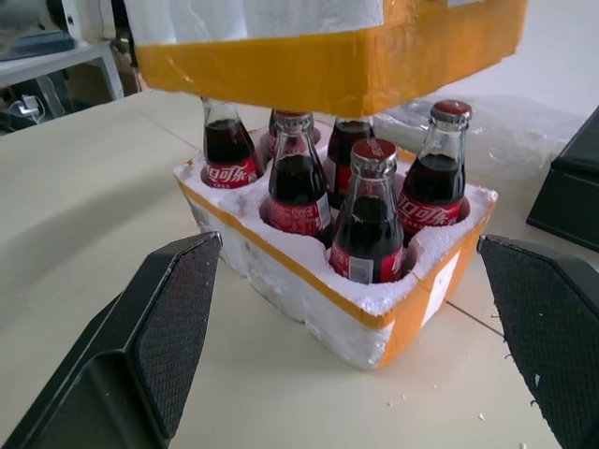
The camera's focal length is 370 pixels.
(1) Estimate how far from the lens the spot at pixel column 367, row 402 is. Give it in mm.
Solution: 280 mm.
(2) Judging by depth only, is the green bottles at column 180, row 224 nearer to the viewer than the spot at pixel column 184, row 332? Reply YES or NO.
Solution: Not found.
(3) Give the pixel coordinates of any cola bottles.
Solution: column 364, row 224
